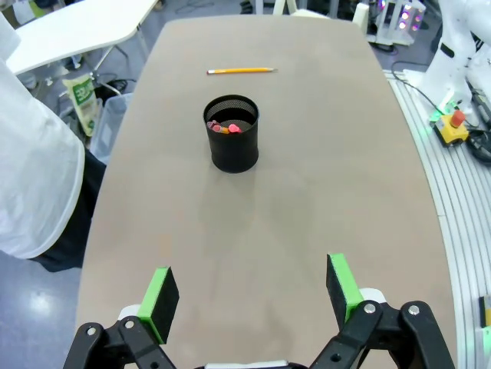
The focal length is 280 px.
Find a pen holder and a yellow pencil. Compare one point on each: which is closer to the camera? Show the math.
Pen holder: at (234, 150), depth ~ 40.8 cm
Yellow pencil: at (238, 69), depth ~ 58.7 cm
Depths: 40.8 < 58.7
Closer to the camera: pen holder
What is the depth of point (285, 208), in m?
0.429
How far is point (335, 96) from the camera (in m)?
0.546
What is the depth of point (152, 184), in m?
0.458
